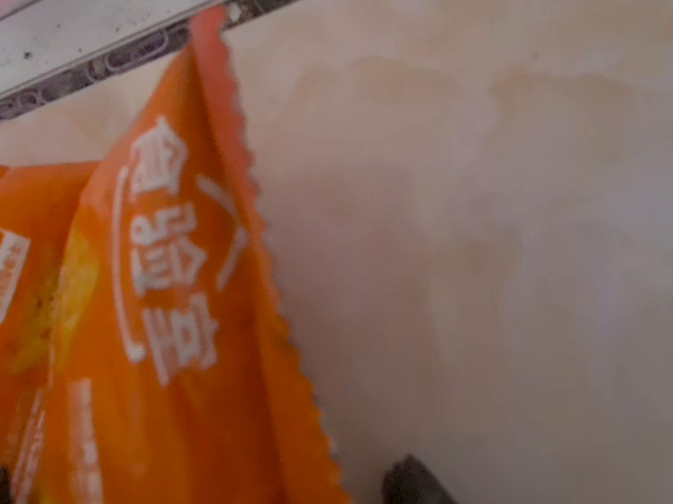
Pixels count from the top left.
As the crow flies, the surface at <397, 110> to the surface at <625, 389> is 50 mm.
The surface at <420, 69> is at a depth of 107 mm.
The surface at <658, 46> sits 100 mm from the camera.
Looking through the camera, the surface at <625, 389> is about 102 mm away.
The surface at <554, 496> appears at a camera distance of 105 mm.
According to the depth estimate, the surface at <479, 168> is 105 mm from the camera.
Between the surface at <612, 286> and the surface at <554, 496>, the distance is 30 mm.
